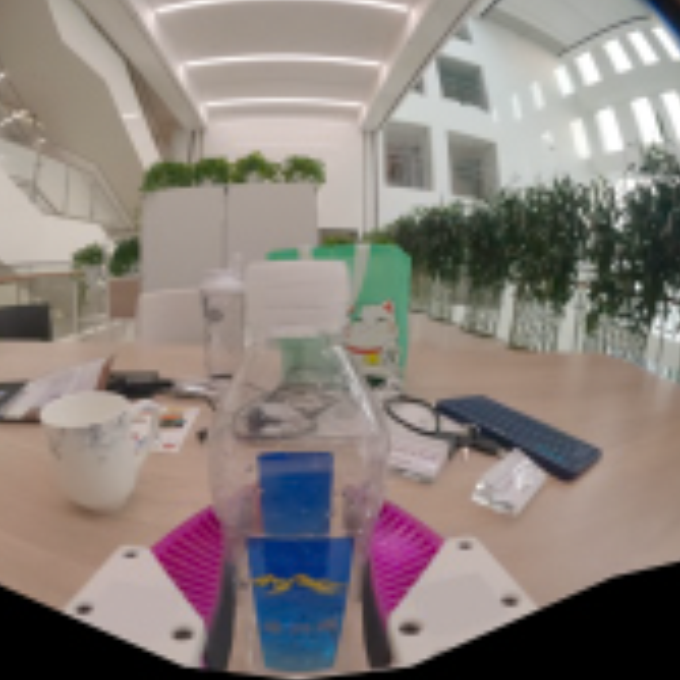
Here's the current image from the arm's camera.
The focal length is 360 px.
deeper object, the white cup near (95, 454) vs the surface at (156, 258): The surface at (156, 258)
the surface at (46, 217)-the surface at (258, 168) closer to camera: The surface at (258, 168)
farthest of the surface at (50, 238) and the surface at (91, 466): The surface at (50, 238)
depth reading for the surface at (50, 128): 324 centimeters
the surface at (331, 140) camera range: 669 centimeters
